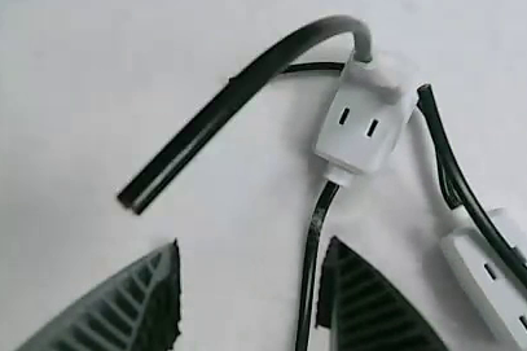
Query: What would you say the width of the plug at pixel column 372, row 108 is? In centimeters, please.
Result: 3.0 centimeters
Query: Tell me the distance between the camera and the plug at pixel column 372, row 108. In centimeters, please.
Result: 22.6 centimeters
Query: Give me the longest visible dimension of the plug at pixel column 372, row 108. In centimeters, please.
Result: 5.3 centimeters
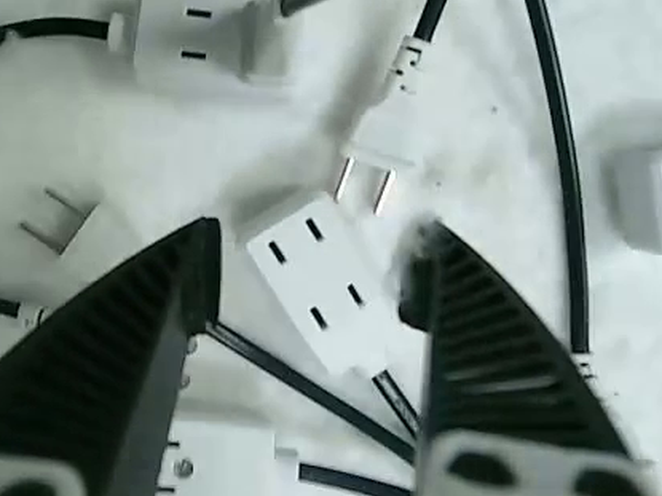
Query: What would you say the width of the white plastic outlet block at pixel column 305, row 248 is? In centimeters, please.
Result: 2.7 centimeters
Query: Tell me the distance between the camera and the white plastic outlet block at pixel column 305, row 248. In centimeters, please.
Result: 19.1 centimeters
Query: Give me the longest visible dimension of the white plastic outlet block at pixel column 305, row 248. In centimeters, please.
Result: 5.5 centimeters
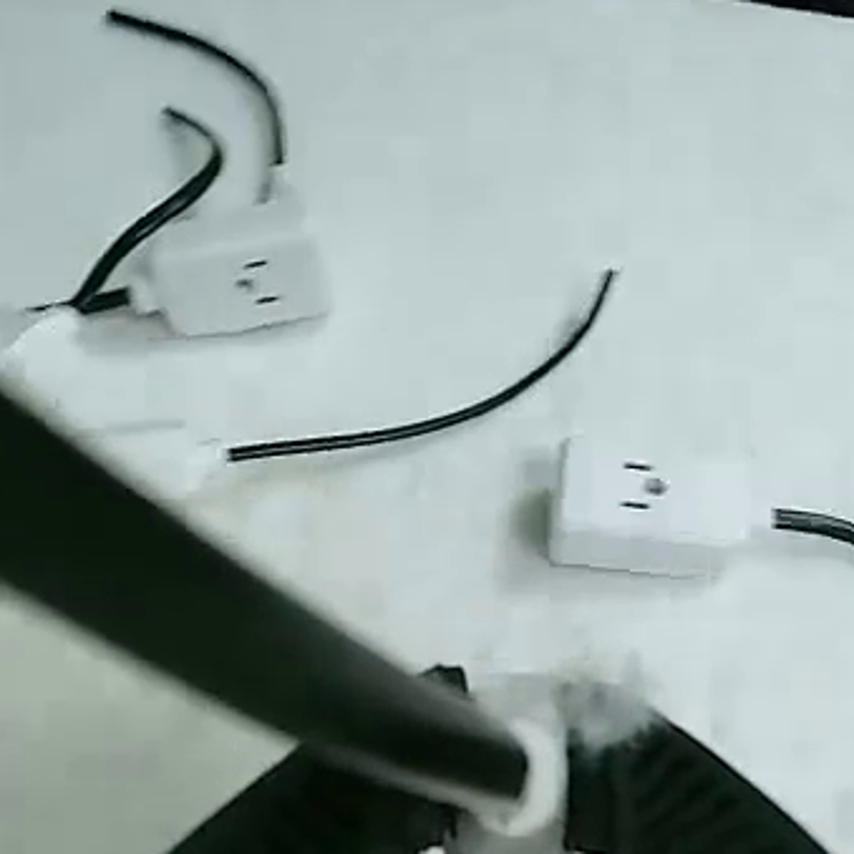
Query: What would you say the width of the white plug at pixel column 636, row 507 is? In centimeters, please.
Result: 3.1 centimeters
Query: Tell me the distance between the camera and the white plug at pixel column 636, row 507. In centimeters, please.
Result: 28.3 centimeters
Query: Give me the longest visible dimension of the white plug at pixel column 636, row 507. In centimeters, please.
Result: 5.0 centimeters
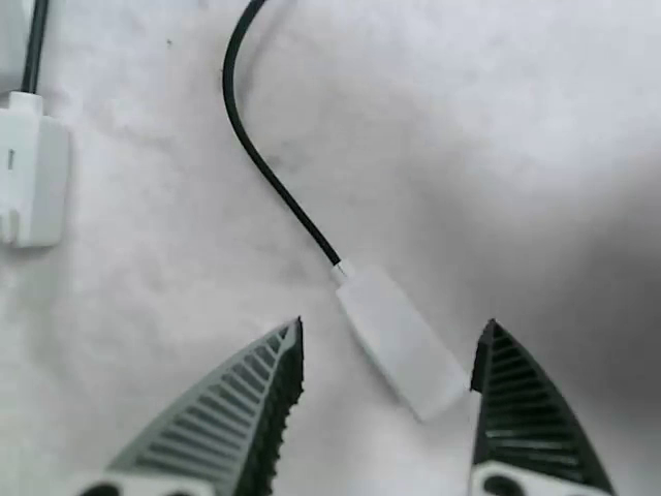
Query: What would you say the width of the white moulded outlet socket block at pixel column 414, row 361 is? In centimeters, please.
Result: 2.4 centimeters
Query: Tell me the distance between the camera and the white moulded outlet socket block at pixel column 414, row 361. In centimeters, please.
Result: 17.1 centimeters
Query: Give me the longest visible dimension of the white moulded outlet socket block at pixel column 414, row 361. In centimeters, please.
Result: 6.5 centimeters
